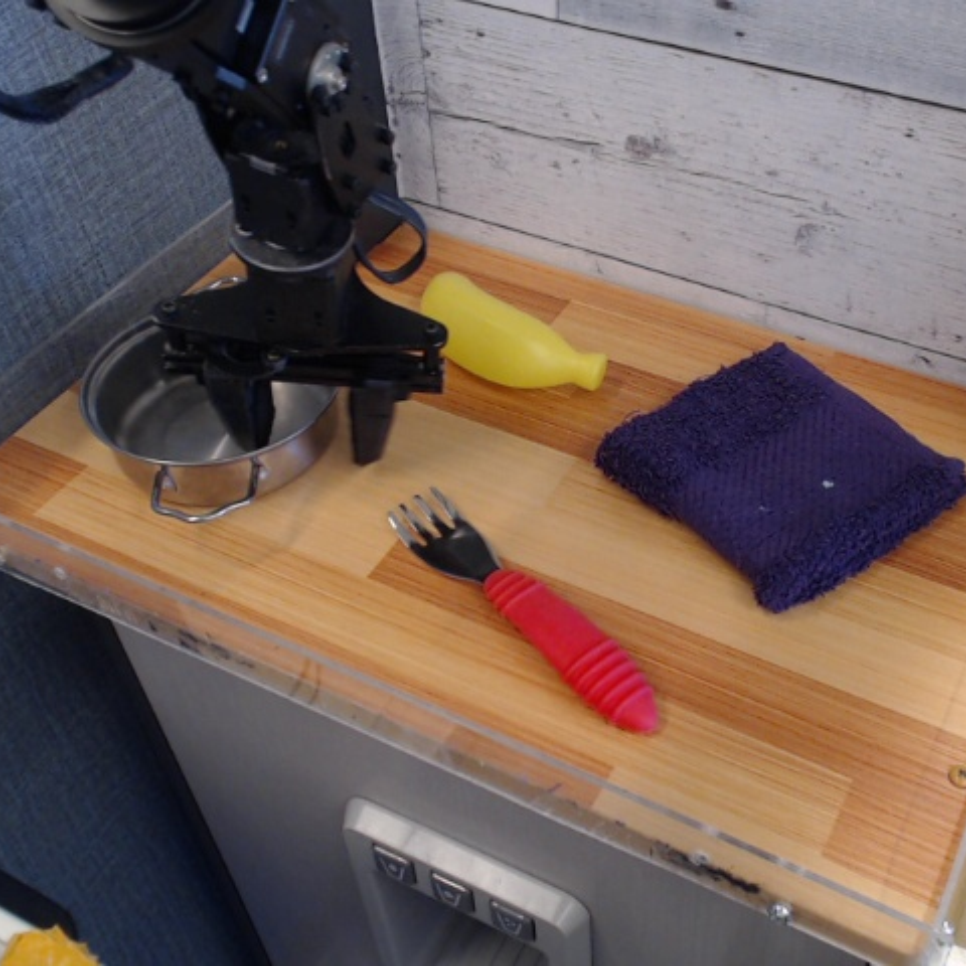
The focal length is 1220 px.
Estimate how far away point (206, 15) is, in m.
0.275
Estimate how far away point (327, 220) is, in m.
0.397
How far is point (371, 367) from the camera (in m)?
0.450
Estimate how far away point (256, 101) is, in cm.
32.4
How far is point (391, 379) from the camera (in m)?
0.450
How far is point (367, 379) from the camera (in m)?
0.448
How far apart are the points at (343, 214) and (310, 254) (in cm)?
1.7
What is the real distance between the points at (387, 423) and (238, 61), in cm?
17.1
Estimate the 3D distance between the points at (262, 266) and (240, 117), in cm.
4.7
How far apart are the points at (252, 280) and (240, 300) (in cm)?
3.7
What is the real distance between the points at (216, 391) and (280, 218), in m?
0.089
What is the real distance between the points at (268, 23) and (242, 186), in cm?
7.4
